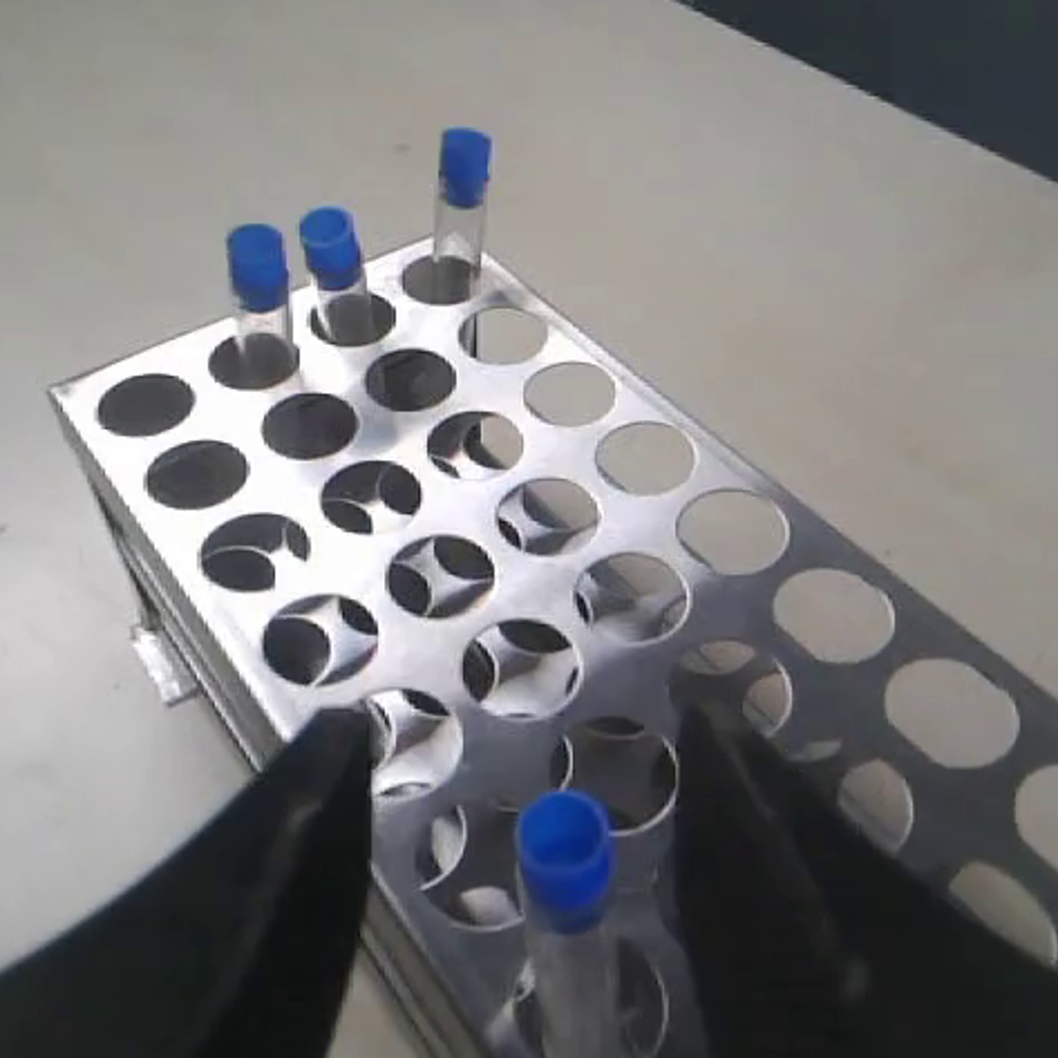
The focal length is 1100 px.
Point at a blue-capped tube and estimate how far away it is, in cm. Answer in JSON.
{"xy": [564, 833], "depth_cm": 13.4}
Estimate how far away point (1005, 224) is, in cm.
43.8
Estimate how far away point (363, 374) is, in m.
0.252
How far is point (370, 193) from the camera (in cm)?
45.8
